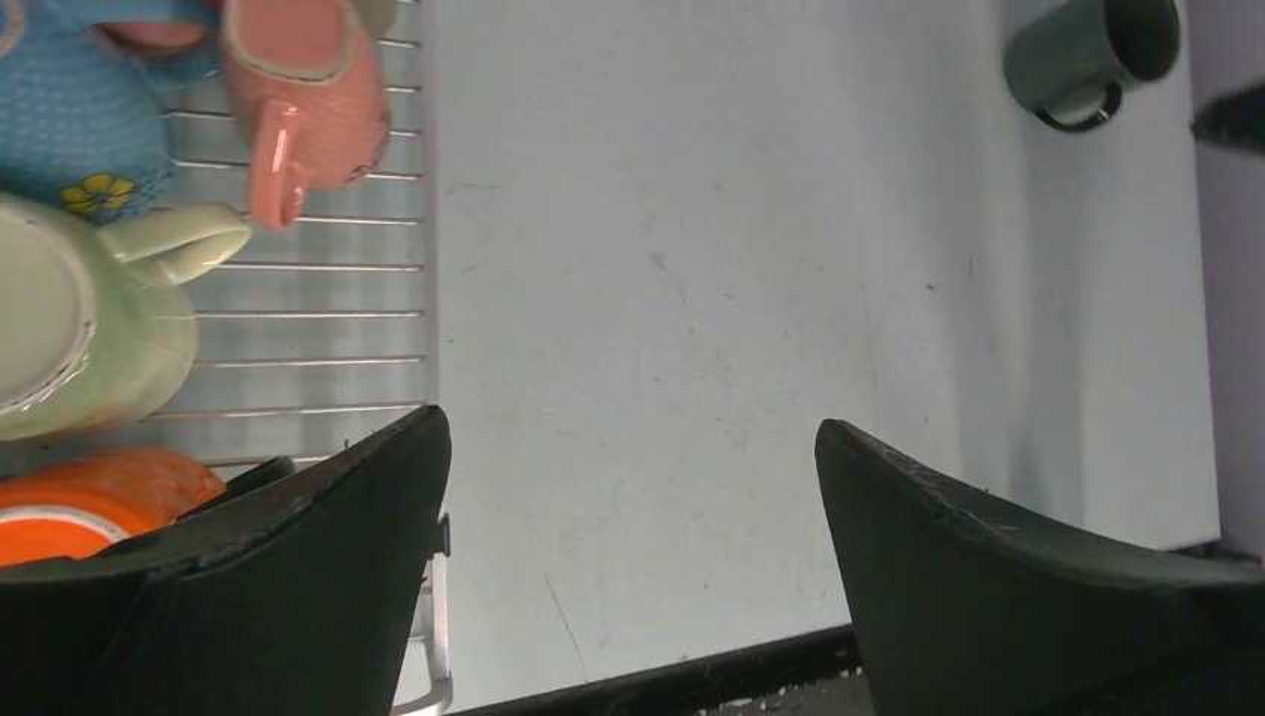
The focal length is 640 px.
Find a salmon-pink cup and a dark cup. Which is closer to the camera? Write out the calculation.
Salmon-pink cup: at (305, 85), depth ≈ 23.7 cm
Dark cup: at (1100, 48), depth ≈ 47.5 cm
Compare the depths: 23.7 < 47.5
Closer: salmon-pink cup
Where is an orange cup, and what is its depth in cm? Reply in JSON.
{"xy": [94, 500], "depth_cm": 21.1}
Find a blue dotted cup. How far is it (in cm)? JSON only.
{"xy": [85, 160], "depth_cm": 23.4}
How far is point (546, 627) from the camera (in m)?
0.392
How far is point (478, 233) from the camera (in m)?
0.385
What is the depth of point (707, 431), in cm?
43.6
